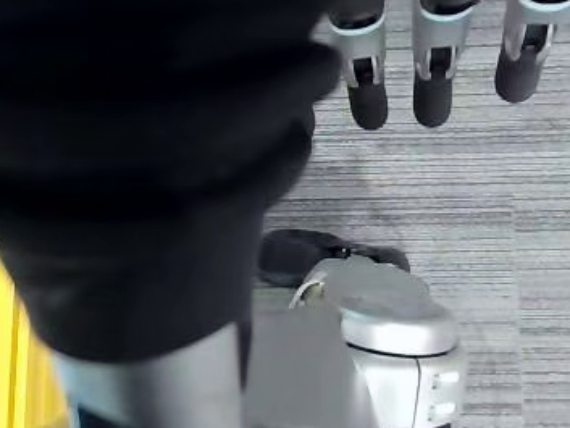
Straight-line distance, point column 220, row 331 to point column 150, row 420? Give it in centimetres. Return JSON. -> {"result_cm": 1.7}
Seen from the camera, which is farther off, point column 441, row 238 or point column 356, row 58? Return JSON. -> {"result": "point column 441, row 238"}
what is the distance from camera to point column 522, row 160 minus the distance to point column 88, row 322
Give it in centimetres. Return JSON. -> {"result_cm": 52.5}
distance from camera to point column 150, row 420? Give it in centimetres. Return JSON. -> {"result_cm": 8.1}
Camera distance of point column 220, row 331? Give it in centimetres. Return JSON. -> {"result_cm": 7.9}
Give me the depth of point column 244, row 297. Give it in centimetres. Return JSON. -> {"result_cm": 8.3}
